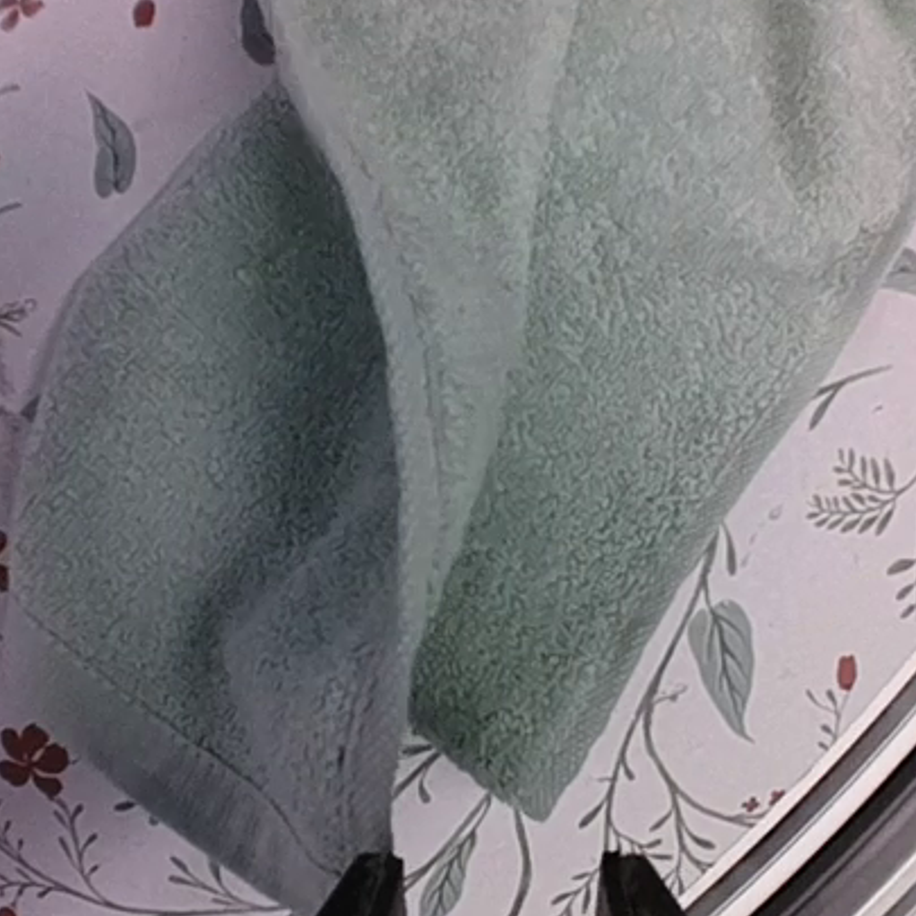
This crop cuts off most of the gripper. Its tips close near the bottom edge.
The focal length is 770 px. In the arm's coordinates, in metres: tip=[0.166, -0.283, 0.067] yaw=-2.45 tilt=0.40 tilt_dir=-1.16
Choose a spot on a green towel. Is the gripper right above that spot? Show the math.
Green towel: at (539, 433)
Where the gripper would land: (474, 761)
Gap right in the image: about 0.014 m
Gap up in the image: about 0.060 m
Image right, in the arm's axes = (cos(yaw), sin(yaw)) = (cos(-2.45), sin(-2.45)) = (-0.770, -0.638)
Image up, in the arm's axes = (-sin(yaw), cos(yaw)) = (0.638, -0.770)
Move = gap right * image right + gap up * image up = 0.014 * (-0.770, -0.638) + 0.060 * (0.638, -0.770) = (0.028, -0.055) m
Goal = tip + move = (0.166, -0.283) + (0.028, -0.055) = (0.194, -0.338) m
Length of the move = sqrt(0.028^2 + (-0.055)^2) = 0.062 m
Lined up (within 0.02 m)? 0.062 >= 0.02, so no
